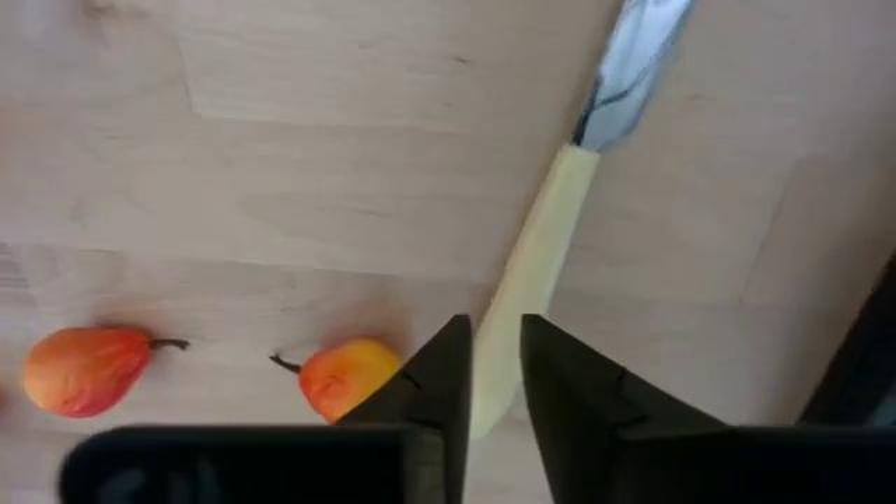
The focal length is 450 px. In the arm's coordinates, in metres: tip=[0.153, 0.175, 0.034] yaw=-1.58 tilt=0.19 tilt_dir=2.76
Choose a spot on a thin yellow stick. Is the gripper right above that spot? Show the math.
Thin yellow stick: pixel (539, 252)
Spot straight below the gripper: (492, 260)
Gap right in the image: about 0.013 m
Gap up in the image: about 0.004 m
Image right, in the arm's axes = (cos(yaw), sin(yaw)) = (cos(-1.58), sin(-1.58)) = (-0.009, -1.000)
Image up, in the arm's axes = (-sin(yaw), cos(yaw)) = (1.000, -0.009)
Move = gap right * image right + gap up * image up = 0.013 * (-0.009, -1.000) + 0.004 * (1.000, -0.009) = (0.004, -0.013) m
Goal = tip + move = (0.153, 0.175) + (0.004, -0.013) = (0.157, 0.162) m
Distance to move = sqrt(0.004^2 + (-0.013)^2) = 0.014 m
Lined up (within 0.02 m)? 0.014 < 0.02, so yes
